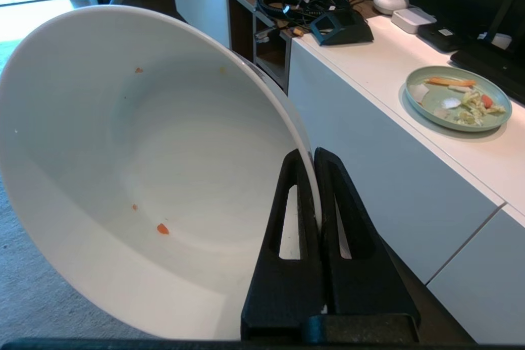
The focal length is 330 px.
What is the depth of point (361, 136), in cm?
69.5
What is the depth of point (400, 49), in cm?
77.2
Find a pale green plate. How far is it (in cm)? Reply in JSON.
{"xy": [440, 93], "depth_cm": 65.0}
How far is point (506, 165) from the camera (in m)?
0.54
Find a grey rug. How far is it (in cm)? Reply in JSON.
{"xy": [20, 302], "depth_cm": 73.0}
